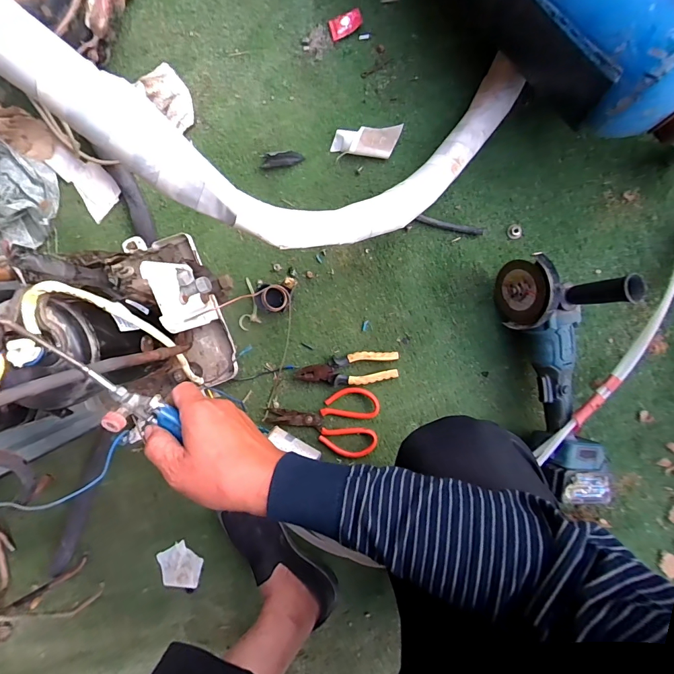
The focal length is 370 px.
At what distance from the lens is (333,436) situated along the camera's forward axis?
0.639 metres

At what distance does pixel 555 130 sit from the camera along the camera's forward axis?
52.6 cm

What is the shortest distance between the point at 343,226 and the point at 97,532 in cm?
76.9

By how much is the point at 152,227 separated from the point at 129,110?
15.72 inches

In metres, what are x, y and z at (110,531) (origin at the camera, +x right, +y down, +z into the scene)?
(-0.445, 0.381, 0.736)

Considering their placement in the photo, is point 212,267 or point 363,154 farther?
point 212,267

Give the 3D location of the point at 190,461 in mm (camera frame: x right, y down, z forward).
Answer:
(-122, 104, 311)

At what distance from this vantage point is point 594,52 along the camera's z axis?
399mm

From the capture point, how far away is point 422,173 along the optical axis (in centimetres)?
51.3

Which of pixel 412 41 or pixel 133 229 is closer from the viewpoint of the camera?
pixel 412 41

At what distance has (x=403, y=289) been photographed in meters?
0.605

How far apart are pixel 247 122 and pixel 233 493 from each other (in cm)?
57.8

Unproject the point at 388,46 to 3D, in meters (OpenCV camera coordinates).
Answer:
(0.080, -0.450, 0.580)

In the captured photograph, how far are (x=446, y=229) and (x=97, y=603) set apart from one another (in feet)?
3.263

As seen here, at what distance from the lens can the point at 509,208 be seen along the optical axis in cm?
58.3

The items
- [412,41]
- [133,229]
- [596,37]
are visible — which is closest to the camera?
[596,37]

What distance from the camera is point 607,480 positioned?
578mm

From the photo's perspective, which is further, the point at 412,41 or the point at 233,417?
the point at 412,41

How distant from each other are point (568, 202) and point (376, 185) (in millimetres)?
300

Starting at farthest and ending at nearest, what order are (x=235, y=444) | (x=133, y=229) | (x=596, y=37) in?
(x=133, y=229)
(x=596, y=37)
(x=235, y=444)

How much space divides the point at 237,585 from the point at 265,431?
34.3cm

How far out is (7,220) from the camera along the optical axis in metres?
0.624

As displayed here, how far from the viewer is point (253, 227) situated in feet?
1.197
